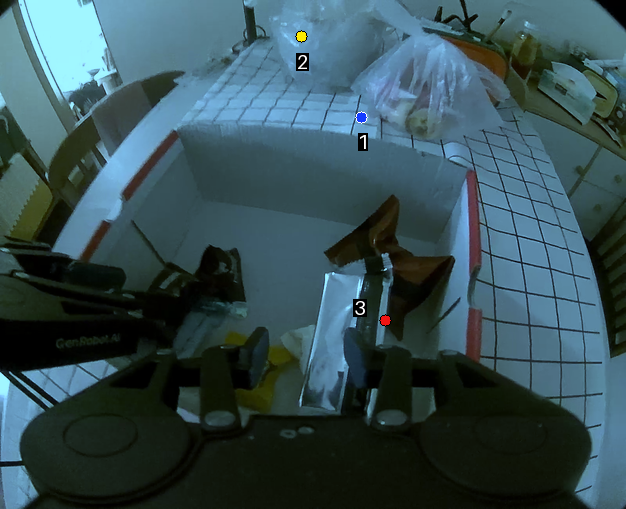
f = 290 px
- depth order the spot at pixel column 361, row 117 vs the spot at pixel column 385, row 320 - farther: The spot at pixel column 361, row 117
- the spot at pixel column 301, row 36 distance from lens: 38 cm
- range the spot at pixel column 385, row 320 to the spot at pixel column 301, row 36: 47 cm
